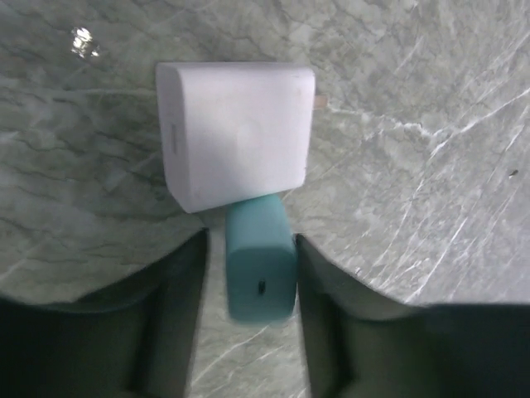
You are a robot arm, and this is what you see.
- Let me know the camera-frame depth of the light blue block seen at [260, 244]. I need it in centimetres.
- 12 cm
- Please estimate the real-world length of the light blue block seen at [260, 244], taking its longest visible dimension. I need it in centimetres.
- 5 cm
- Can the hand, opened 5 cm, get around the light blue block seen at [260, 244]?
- yes
